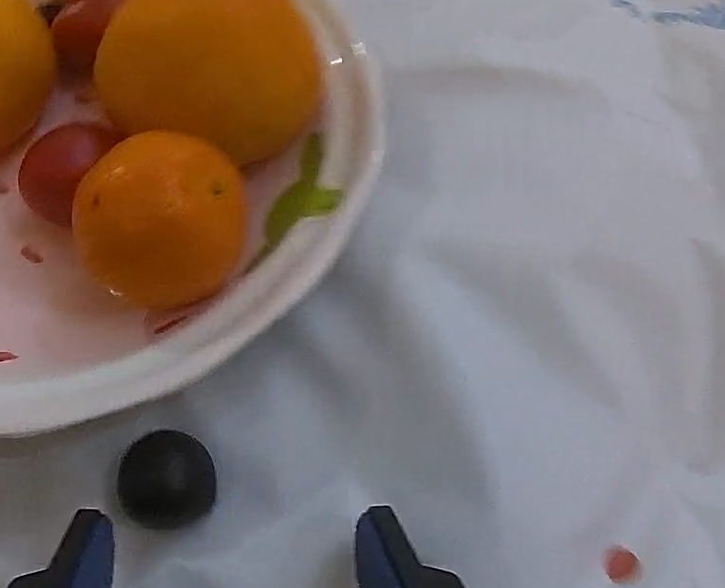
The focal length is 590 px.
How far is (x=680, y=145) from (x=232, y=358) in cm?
16.6

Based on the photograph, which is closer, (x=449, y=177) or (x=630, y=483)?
(x=630, y=483)

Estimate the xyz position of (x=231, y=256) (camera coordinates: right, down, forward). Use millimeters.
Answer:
(-30, -9, 136)

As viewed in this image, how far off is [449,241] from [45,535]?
12.9 centimetres

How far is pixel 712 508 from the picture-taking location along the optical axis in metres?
0.14

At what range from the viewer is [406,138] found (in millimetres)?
168

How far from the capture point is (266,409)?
14.2cm

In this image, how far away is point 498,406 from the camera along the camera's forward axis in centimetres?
13.7

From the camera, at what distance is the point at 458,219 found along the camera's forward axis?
157 millimetres

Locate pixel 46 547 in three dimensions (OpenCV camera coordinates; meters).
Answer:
(-0.077, 0.063, 0.121)

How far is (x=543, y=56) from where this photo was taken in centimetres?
18.3

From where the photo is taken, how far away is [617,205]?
0.542 ft

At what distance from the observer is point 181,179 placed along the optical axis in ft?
0.42

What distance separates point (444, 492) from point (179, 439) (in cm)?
6.4

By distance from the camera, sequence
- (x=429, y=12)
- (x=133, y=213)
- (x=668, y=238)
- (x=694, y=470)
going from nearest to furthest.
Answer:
(x=133, y=213), (x=694, y=470), (x=668, y=238), (x=429, y=12)

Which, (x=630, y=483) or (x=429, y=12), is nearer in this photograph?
(x=630, y=483)

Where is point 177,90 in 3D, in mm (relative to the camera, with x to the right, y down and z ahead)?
(-44, -52, 137)

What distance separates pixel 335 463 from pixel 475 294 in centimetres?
5.4

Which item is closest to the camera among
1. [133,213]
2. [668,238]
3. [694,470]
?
[133,213]

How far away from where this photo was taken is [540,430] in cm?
13.7

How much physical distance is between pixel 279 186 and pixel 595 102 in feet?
0.36

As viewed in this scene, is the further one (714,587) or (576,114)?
(576,114)

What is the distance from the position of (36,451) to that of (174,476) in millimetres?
40
